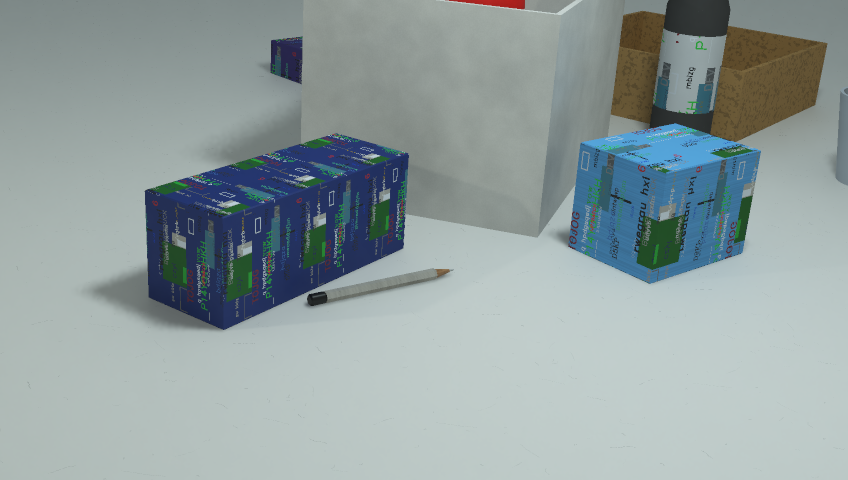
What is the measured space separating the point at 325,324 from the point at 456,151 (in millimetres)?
216

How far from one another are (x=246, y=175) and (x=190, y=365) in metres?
0.14

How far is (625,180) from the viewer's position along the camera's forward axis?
2.497 feet

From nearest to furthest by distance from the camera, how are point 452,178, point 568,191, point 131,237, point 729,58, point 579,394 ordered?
point 579,394
point 131,237
point 452,178
point 568,191
point 729,58

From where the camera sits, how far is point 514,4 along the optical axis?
94.4 cm

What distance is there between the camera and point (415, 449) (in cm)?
55.0

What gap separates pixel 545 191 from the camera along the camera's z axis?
0.83m

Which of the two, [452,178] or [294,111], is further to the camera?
[294,111]

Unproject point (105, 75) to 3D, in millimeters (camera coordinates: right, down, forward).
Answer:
(-356, -184, 1217)

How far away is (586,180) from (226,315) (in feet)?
0.94

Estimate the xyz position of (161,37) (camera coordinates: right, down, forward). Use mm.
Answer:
(-343, -264, 1419)

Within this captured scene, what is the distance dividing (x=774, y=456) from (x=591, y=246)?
0.27m

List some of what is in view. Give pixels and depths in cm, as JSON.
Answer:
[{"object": "pencil", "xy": [375, 286], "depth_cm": 71.8}]

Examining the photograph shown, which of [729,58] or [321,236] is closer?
[321,236]

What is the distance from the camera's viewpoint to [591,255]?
2.627ft

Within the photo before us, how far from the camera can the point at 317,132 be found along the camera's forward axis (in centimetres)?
86.5

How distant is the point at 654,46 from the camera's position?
4.567ft

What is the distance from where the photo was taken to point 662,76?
105.9cm
